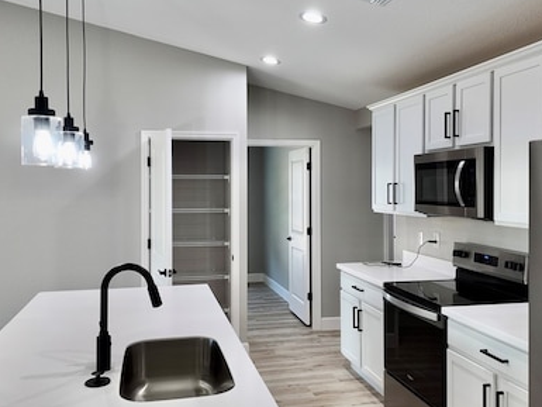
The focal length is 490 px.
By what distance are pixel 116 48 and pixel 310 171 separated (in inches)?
90.1

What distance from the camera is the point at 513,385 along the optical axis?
209cm

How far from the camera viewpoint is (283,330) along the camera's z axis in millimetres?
5282

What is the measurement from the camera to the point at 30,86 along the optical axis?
13.1ft

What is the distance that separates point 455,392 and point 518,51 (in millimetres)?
1749

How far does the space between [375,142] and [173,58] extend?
1.90 m

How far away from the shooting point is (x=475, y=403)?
234cm

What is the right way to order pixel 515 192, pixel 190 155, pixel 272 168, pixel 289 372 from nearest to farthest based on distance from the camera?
pixel 515 192 < pixel 289 372 < pixel 190 155 < pixel 272 168

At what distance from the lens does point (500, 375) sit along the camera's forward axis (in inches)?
85.2

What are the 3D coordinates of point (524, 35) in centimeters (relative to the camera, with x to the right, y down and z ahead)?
(142, -94, 272)

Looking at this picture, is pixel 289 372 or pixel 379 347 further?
pixel 289 372

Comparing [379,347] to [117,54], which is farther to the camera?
[117,54]

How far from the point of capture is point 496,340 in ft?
7.08

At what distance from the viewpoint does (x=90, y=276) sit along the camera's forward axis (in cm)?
411

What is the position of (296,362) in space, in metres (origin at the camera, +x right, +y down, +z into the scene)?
(0.22, 1.40, 4.31)

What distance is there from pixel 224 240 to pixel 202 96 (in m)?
1.49

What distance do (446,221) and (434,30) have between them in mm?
1434

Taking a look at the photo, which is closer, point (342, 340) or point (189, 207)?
point (342, 340)

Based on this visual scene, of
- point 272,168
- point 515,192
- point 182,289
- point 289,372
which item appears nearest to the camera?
point 515,192

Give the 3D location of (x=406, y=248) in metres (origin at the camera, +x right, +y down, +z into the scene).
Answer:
(1.17, 0.39, 4.21)

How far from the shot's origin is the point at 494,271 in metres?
2.94

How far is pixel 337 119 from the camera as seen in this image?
17.1ft

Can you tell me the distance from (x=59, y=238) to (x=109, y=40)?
5.70ft
